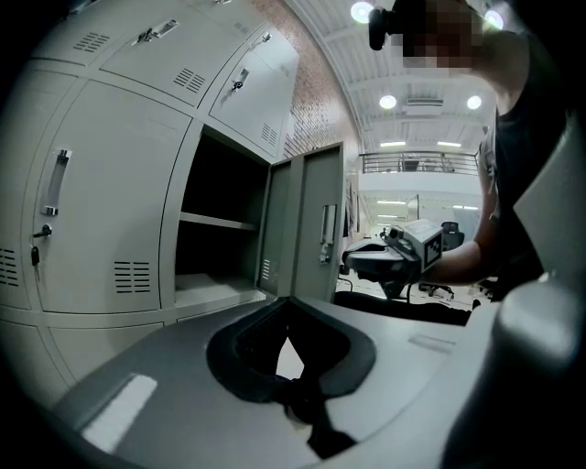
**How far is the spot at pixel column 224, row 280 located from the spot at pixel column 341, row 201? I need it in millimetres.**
About 454 mm.

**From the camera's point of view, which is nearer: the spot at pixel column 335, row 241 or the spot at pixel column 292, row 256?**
The spot at pixel column 335, row 241.

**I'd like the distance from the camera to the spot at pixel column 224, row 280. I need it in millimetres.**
About 451 mm.

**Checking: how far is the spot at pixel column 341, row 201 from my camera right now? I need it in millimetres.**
About 289 mm.

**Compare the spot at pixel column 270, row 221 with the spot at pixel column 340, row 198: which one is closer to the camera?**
The spot at pixel column 340, row 198.

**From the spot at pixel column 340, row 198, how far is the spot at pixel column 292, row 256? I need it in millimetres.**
About 183 mm.

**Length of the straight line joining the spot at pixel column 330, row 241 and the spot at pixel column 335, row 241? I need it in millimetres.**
About 13 mm.

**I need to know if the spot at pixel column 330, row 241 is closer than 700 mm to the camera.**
Yep.

